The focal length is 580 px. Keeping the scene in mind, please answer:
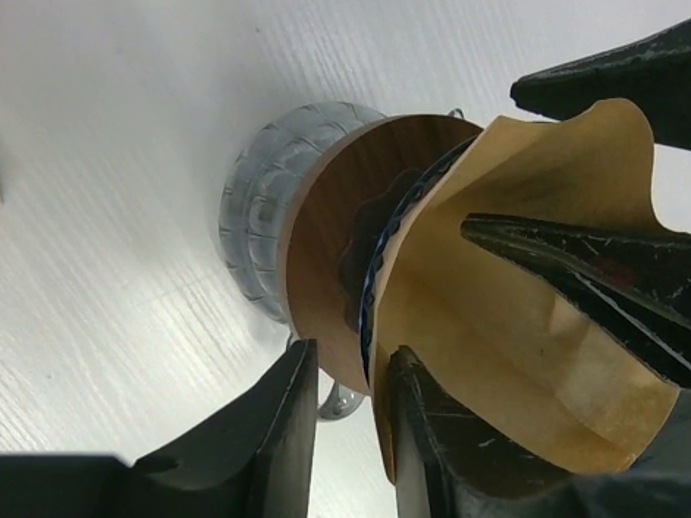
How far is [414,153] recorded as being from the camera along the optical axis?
0.601ft

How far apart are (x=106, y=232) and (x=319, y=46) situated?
0.130 meters

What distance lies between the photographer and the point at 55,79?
23.5cm

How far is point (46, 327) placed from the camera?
0.253m

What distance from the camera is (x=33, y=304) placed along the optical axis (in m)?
0.249

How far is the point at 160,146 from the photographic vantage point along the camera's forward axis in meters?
0.255

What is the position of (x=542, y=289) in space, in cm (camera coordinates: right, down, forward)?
(5.9, 0.9, 17.2)

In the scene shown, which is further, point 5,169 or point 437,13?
point 437,13

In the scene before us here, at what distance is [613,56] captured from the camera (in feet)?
0.500

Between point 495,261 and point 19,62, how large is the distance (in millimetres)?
199

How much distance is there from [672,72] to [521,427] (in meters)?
0.104

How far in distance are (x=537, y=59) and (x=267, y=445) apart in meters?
0.299

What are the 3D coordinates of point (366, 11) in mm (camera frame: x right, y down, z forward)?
(10, -118, 278)

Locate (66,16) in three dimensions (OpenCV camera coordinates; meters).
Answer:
(-0.111, -0.096, 0.232)

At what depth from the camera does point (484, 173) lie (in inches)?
5.77

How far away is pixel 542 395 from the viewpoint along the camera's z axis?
17.4 cm

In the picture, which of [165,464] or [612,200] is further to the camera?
[612,200]

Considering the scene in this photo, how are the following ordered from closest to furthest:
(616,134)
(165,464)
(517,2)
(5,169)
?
(165,464) → (616,134) → (5,169) → (517,2)

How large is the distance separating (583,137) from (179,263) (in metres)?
0.193

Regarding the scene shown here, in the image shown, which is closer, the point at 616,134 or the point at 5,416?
the point at 616,134

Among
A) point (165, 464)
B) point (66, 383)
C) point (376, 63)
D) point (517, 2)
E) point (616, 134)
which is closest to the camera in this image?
point (165, 464)

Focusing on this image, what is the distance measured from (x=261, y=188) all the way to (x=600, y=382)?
0.156 meters

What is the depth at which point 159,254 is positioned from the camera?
0.265 m
